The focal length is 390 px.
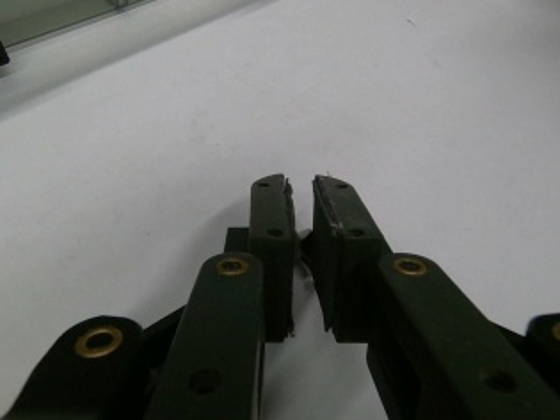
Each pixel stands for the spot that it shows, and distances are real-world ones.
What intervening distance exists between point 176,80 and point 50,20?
0.046 m

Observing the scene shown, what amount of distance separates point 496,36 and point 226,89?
0.145m

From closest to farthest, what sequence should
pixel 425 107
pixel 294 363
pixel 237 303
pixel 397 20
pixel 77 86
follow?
pixel 237 303
pixel 294 363
pixel 77 86
pixel 425 107
pixel 397 20

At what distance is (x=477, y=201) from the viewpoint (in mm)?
136

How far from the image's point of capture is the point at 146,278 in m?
0.100

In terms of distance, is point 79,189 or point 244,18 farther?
point 244,18

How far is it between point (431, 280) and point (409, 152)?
0.084 m

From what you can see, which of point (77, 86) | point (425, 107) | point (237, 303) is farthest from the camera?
point (425, 107)

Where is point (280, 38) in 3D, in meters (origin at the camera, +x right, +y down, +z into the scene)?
(0.000, -0.070, 0.158)

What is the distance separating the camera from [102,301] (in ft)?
0.310

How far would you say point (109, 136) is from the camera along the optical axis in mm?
118

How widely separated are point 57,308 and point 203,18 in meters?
0.121

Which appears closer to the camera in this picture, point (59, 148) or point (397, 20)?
point (59, 148)

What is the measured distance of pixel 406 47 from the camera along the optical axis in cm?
17.3

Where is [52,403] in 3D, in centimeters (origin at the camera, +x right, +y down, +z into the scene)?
(-2.9, 2.5, 4.8)

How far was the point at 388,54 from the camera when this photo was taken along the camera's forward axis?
0.167 meters

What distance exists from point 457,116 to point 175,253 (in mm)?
124

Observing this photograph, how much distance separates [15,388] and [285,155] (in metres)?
0.094

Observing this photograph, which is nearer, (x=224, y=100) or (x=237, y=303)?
(x=237, y=303)

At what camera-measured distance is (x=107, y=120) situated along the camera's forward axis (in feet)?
0.397

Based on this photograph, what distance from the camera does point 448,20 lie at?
7.50 inches

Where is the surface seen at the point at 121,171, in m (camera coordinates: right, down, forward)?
(-0.047, -0.011, 0.113)

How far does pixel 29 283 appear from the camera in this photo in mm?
93
